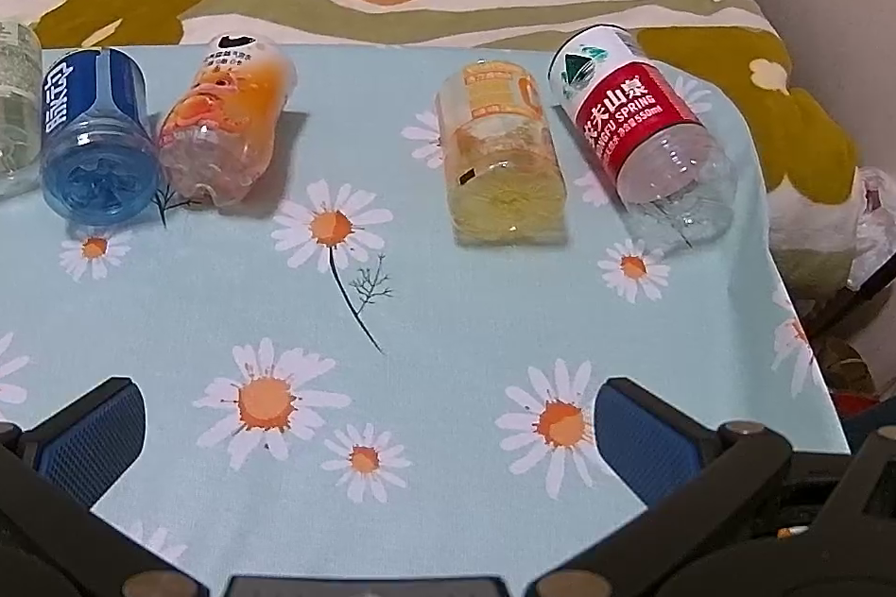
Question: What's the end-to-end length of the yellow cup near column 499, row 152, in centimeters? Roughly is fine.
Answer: about 10 centimeters

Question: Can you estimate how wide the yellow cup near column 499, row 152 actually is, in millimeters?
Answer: about 56 millimeters

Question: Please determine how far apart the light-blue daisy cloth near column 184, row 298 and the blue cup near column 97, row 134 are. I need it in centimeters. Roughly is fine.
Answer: about 9 centimeters

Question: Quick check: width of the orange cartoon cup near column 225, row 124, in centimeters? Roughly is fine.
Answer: about 6 centimeters

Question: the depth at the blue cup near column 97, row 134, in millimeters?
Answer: about 332 millimeters

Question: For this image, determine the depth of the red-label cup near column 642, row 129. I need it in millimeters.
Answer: about 343 millimeters

